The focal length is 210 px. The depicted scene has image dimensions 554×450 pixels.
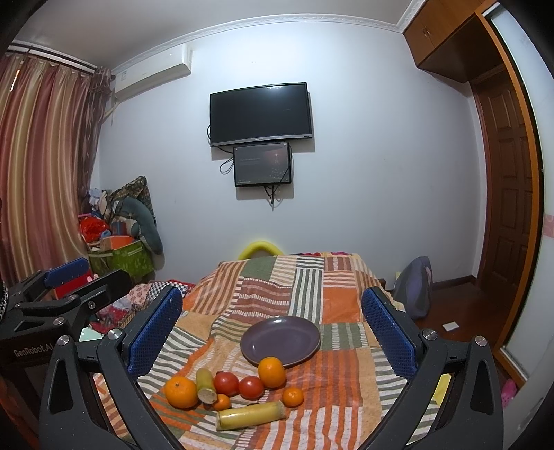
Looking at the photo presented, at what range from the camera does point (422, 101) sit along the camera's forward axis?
3.922 ft

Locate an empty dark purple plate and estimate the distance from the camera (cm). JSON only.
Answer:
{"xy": [280, 341], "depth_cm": 47.5}

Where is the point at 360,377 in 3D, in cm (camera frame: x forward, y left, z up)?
(31.9, -17.7, -28.9)

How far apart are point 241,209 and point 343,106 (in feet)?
3.547

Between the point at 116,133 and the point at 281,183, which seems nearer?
the point at 281,183

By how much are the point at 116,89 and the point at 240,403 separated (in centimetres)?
239.8

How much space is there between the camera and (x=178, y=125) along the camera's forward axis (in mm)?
1472

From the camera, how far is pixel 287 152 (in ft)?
4.444

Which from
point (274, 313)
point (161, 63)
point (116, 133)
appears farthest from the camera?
point (116, 133)

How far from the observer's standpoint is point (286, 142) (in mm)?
1354

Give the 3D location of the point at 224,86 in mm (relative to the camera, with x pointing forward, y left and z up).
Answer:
(1376, 359, 1116)

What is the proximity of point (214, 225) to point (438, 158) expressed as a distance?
1.904m

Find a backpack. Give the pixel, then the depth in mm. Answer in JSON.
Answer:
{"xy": [414, 291], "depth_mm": 1219}

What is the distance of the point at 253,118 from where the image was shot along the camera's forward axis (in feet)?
4.387

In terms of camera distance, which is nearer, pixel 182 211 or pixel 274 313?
pixel 274 313

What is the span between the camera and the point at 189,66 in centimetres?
131.4

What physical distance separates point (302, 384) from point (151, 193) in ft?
5.791

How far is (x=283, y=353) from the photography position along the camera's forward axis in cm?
42.9

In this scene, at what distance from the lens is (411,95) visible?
3.946 ft
